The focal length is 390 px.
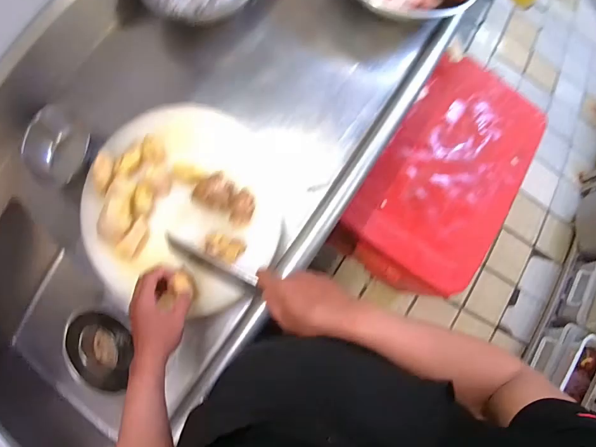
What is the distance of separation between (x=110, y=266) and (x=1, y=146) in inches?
15.29

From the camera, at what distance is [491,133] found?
3.382ft

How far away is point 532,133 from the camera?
3.396 feet

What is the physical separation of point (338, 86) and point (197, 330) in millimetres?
585

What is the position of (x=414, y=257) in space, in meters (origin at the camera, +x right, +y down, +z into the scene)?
(0.288, 0.091, 0.950)

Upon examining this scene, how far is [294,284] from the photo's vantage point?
50.1 centimetres

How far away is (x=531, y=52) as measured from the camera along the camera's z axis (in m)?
1.709

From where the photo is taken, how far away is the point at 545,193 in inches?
61.61

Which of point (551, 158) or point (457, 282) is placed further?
point (551, 158)

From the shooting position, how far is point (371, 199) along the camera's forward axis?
1.006 m

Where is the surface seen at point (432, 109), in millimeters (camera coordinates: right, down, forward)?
(384, -321, 1038)

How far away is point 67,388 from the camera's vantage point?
37.82 inches

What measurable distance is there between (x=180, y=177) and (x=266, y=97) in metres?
0.277

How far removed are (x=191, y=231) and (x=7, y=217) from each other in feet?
1.730

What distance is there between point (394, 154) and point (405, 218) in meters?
0.183

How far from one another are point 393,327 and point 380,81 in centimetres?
55.8

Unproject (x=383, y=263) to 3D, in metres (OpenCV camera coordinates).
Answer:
(0.228, 0.112, 1.046)

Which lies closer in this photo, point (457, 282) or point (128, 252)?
point (128, 252)

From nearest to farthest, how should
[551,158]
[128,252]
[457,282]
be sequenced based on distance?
[128,252]
[457,282]
[551,158]

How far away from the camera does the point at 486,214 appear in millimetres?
980

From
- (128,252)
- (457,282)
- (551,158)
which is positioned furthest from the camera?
(551,158)

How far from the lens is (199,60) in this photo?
831 mm
